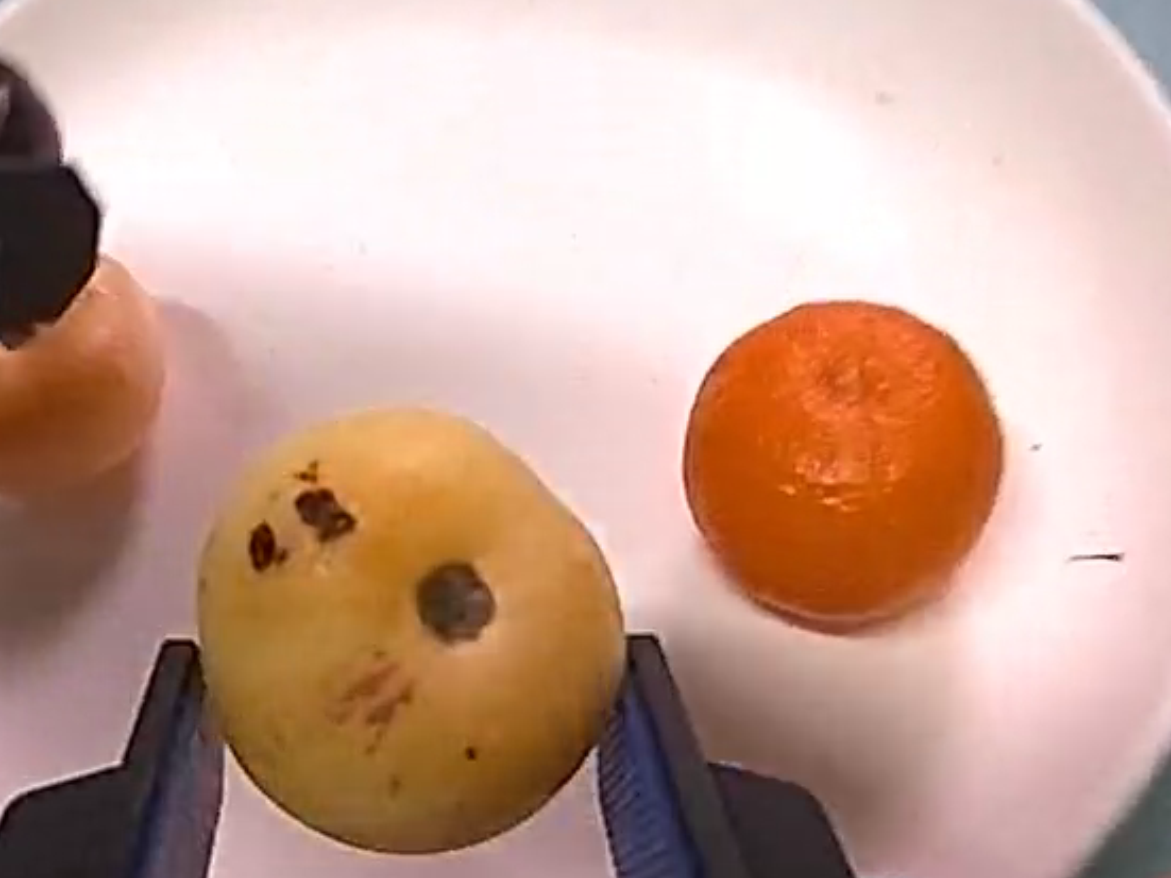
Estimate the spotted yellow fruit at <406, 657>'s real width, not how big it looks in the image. About 36 millimetres.
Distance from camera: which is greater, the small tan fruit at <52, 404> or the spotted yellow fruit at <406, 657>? The small tan fruit.
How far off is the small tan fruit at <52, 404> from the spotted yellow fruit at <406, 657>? About 123 millimetres.
